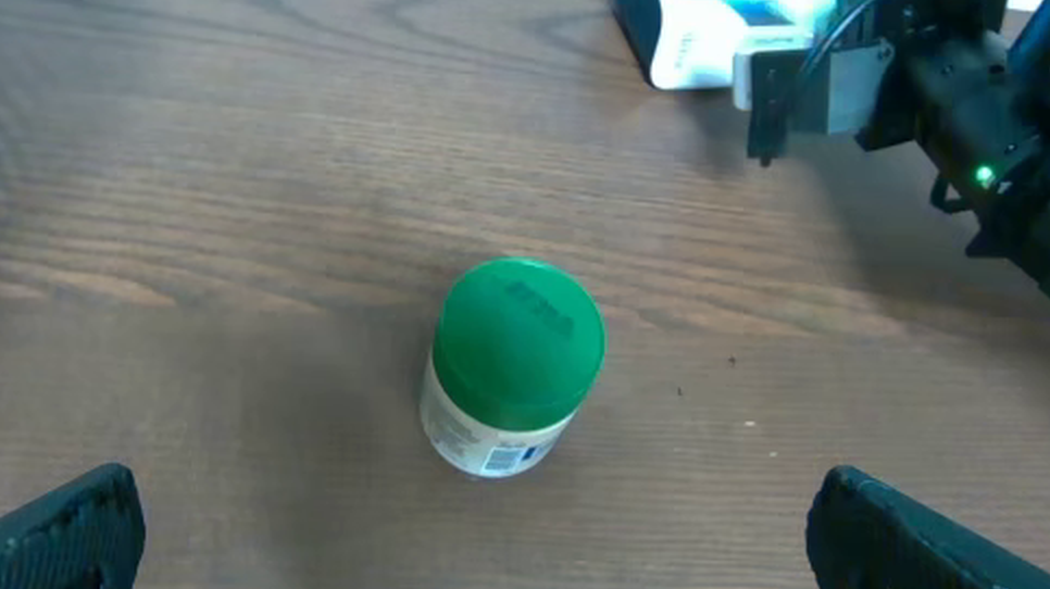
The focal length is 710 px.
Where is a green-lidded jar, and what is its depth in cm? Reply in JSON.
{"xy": [516, 357], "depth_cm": 26.6}
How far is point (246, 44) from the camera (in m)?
0.465
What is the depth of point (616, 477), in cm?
33.2
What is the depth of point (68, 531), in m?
0.083
